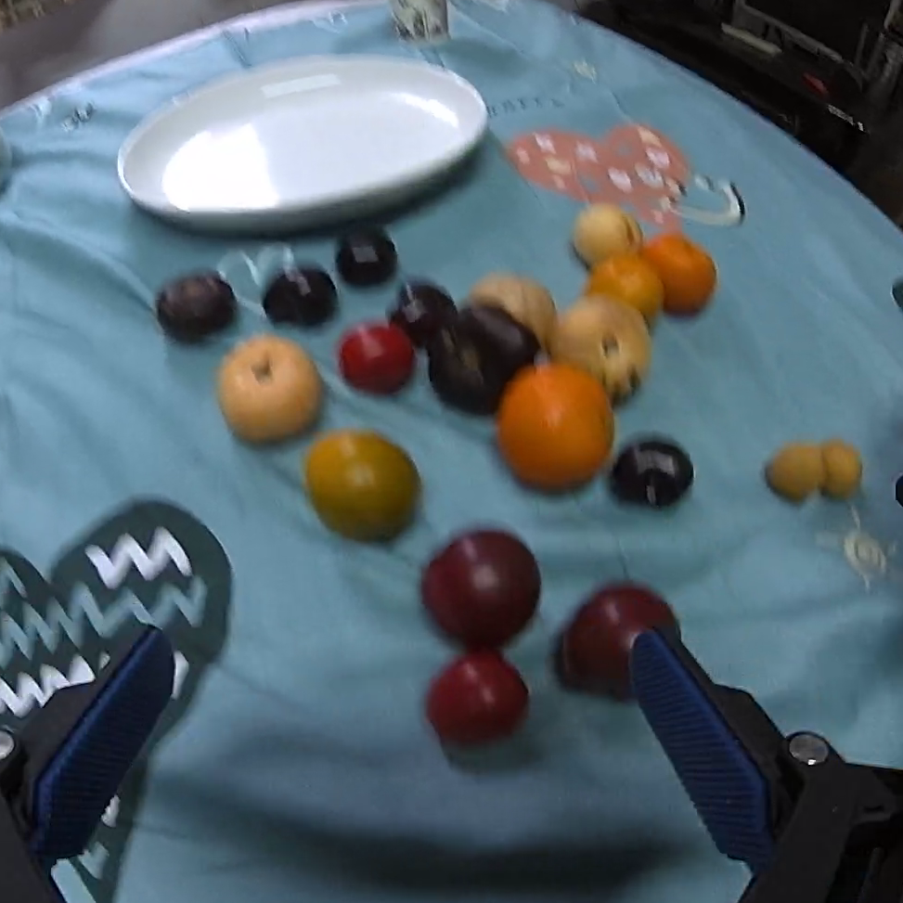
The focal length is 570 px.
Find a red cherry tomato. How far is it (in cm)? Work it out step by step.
Position in the image: (377, 355)
Endpoints: (339, 358), (414, 358)
Apparent size = 414 - 339 = 75 px
Actual size ~ 3.2 cm
Distance from the camera = focal length * actual size / apparent size = 570 * 3.2 / 75 = 24.3 cm
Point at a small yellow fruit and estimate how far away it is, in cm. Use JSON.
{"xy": [794, 473], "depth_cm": 20.3}
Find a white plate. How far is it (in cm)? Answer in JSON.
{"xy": [315, 138], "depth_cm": 36.3}
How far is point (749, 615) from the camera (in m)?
0.183
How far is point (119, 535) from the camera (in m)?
0.211
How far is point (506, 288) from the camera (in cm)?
23.8
